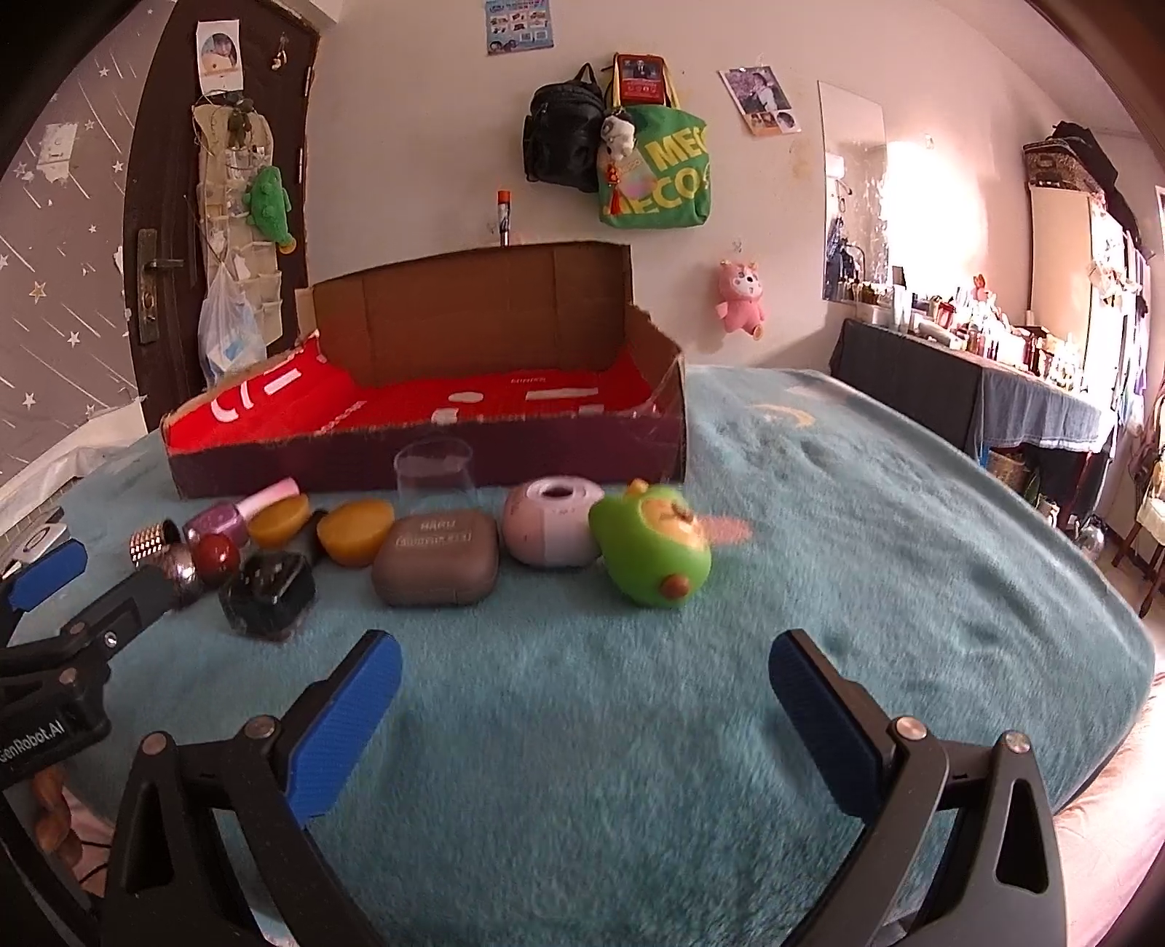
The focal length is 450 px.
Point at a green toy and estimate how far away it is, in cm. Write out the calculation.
Position in the image: (651, 553)
Edge pixels: (605, 568), (699, 521)
Span in the image = sqrt((699 - 605)^2 + (568 - 521)^2) = 105 px
Physical span ≈ 3.6 cm
Distance from the camera = focal length * physical span / span in the image = 450 * 3.6 / 105 = 15.4 cm
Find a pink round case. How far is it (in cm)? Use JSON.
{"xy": [550, 531], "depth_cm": 16.6}
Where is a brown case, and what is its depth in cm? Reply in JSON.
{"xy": [436, 557], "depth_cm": 15.4}
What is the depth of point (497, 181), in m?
1.054
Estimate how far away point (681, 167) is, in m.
0.917
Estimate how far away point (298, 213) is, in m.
0.989
